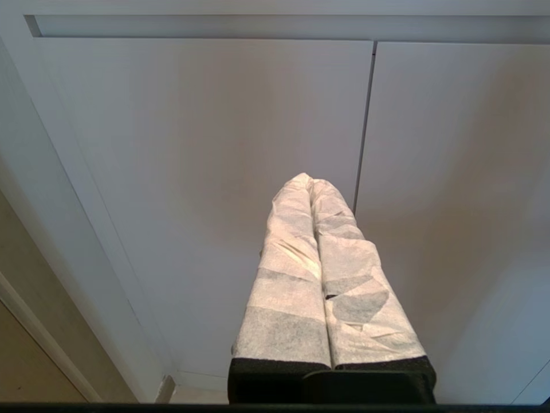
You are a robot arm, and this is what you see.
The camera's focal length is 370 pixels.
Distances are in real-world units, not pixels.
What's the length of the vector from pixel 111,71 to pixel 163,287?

roughly 0.454 meters

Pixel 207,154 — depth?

Pixel 207,154 sits about 0.542 meters away.

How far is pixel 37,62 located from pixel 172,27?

Roughly 0.201 meters.

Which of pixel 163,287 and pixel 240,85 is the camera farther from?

It would be pixel 163,287.

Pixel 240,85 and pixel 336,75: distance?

Close to 0.119 meters.

